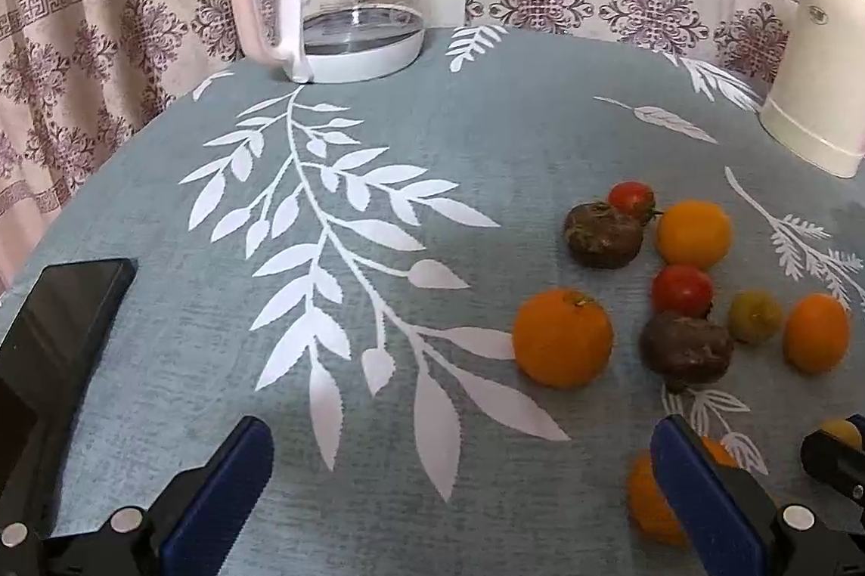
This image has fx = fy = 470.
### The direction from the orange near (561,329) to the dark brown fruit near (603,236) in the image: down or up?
Up.

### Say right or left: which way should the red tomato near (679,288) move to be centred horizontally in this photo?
Left.

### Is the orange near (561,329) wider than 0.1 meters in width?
No.

